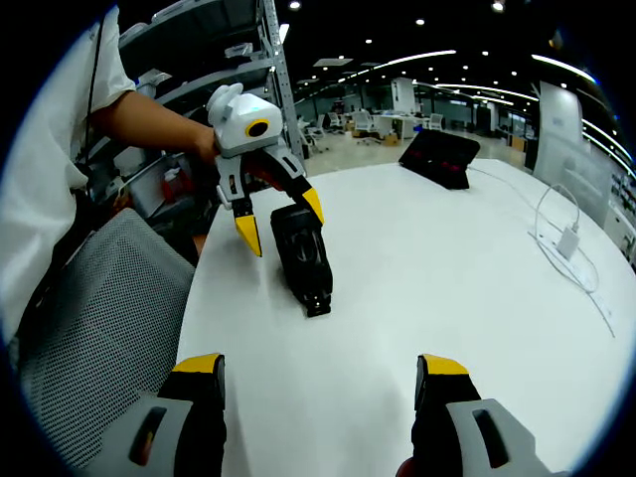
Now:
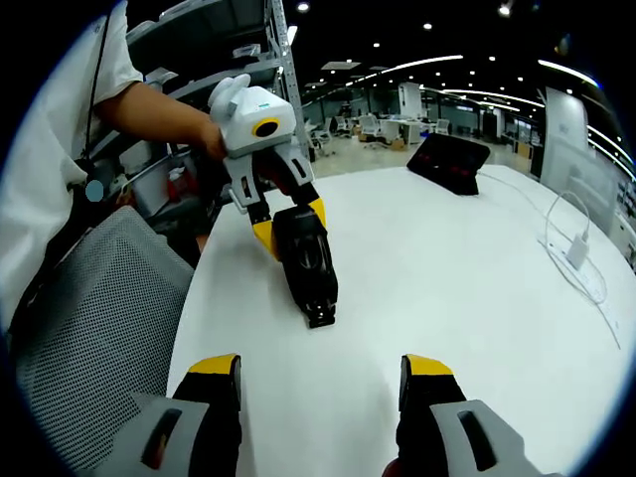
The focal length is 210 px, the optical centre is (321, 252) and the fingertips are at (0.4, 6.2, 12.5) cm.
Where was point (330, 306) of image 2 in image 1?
[325, 296]
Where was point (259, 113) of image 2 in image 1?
[252, 114]
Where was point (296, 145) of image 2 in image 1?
[284, 146]
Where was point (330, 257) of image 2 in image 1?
[324, 251]
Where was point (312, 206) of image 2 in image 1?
[309, 202]
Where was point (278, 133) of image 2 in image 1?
[268, 134]
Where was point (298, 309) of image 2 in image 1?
[296, 300]
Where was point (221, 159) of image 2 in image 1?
[213, 159]
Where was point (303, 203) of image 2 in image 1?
[300, 201]
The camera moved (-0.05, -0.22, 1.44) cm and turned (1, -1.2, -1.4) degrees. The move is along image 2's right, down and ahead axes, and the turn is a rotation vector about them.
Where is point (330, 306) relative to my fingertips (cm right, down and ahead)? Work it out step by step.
Match in image 1: (325, 296)
Lens distortion: small
Without the rotation = (325, 296) rotated by (-1, 1.2, 1.4) degrees = (328, 300)
Parallax in y = 300 - 306 = -6 px, too small to triangulate
Depth by eye ≈ 19.2 cm
Right of the camera ≈ 0.8 cm
Down from the camera ≈ 5.1 cm
Offset = (right, down, depth) - fingertips = (0.8, 5.1, 19.2) - (0.4, 6.2, 12.5) = (0.4, -1.1, 6.7) cm
Between the fingers? no
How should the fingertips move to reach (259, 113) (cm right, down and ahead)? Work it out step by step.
Match in image 1: (252, 114)
Lens distortion: too large to triangulate
Depth by eye ≈ 15.4 cm
Right of the camera ≈ -5.5 cm
Down from the camera ≈ -12.5 cm
Offset = (right, down, depth) - fingertips = (-5.5, -12.5, 15.4) - (0.4, 6.2, 12.5) = (-5.9, -18.7, 2.9) cm
Between the fingers? no
